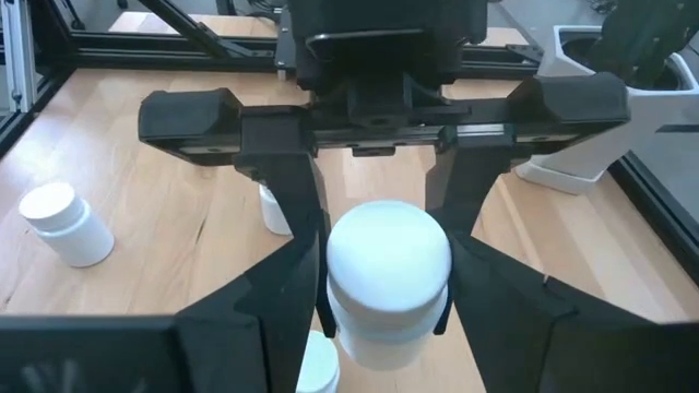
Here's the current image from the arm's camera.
What's the distance to the white cap located at (319, 376) from the camera position? Measure in cm. Roughly is fine. Say it as you would aloud. Twenty centimetres.
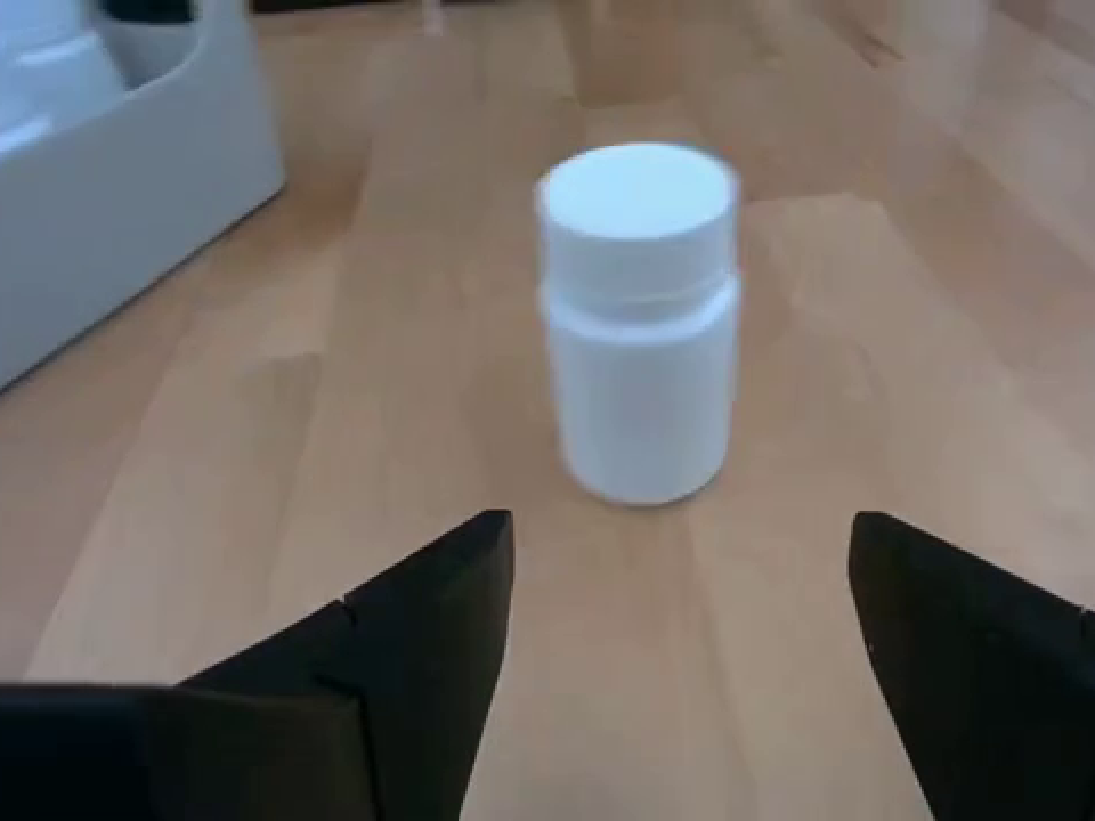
What's the distance to the white cap located at (639, 197) from the camera position? Measure in cm. Roughly is fine. Say it as you would aloud. Thirteen centimetres.
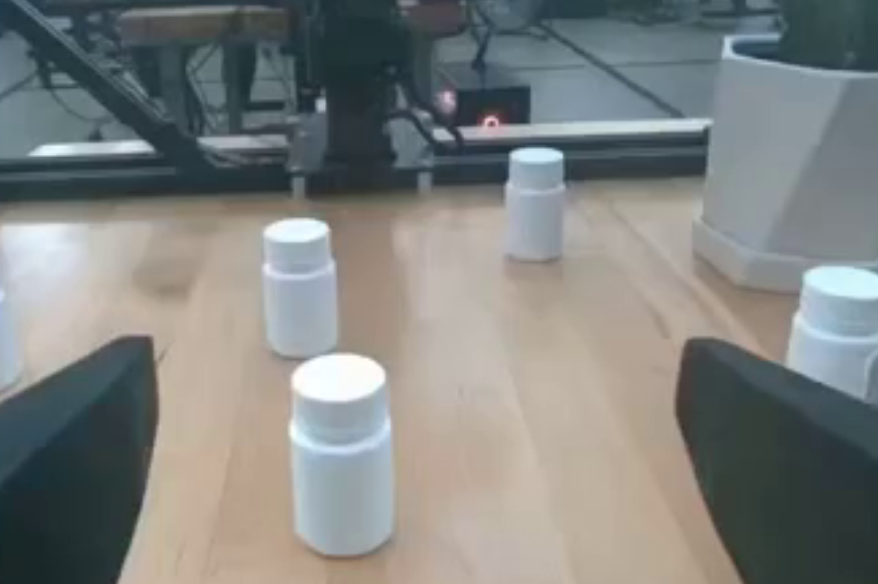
What's the distance to the white cap located at (338, 380) from the camera position? Measure in cm. Roughly is fine. Say it as you would aloud. Thirty-three centimetres.
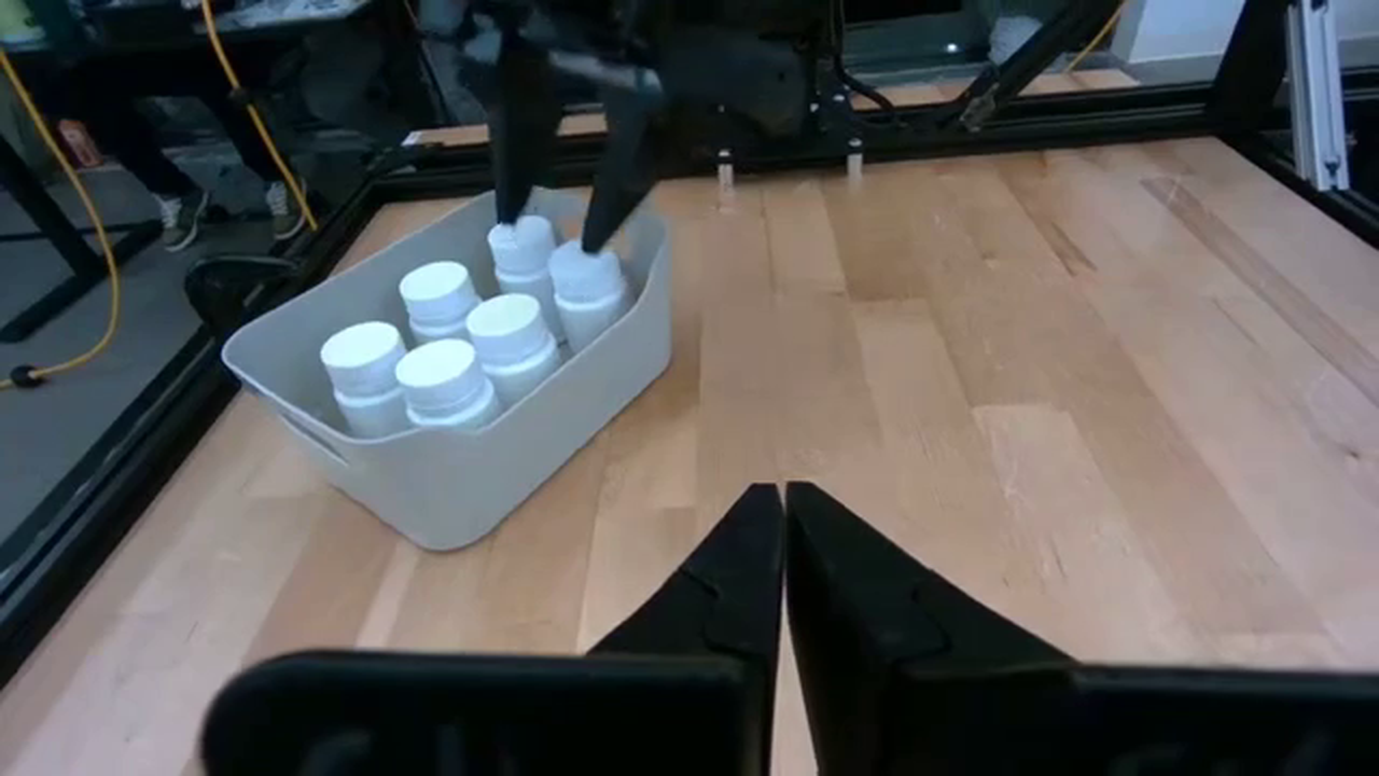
What's the distance to the white cap located at (360, 354) from the camera position? Measure in cm. Roughly is fine. Say it as you would aloud. Thirty-two centimetres.
